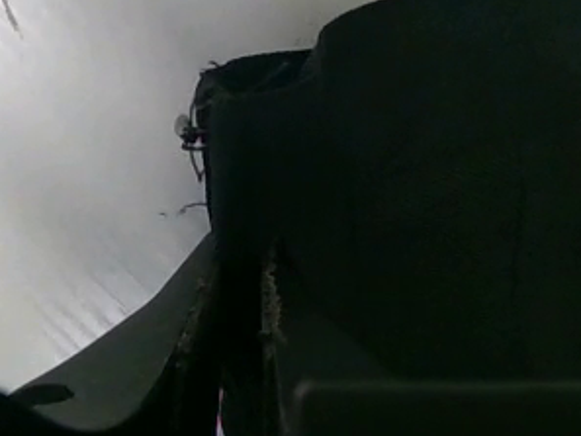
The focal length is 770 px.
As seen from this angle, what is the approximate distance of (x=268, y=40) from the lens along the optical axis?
0.182m

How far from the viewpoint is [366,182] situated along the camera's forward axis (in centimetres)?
17.3

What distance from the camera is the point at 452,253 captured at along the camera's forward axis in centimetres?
18.1

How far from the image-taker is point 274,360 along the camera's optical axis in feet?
0.291

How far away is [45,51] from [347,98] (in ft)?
0.231

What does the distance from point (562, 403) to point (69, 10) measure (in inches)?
6.31

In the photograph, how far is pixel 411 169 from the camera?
173mm

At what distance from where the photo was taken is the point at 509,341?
0.193m

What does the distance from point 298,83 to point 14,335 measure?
102 millimetres

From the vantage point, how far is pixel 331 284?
0.183m

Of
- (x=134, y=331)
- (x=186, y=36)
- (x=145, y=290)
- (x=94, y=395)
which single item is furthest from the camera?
(x=145, y=290)

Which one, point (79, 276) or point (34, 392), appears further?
point (79, 276)

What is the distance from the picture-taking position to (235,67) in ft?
0.594

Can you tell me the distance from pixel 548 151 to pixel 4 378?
15.0 cm

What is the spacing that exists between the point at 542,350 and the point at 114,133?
11.9 centimetres

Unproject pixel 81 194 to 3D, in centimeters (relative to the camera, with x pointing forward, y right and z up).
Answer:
(18.9, -5.2, 0.6)

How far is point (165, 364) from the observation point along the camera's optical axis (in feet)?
0.281

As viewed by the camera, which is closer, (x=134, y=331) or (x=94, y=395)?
(x=94, y=395)

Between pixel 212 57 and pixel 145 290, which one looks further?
pixel 145 290

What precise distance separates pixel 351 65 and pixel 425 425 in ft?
0.457

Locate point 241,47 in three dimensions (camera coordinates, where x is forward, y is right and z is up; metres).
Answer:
(0.182, -0.012, 0.041)

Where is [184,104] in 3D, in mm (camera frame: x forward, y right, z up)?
(185, -26, 28)

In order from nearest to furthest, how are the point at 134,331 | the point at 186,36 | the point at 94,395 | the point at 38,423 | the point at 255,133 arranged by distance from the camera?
the point at 38,423
the point at 94,395
the point at 134,331
the point at 255,133
the point at 186,36
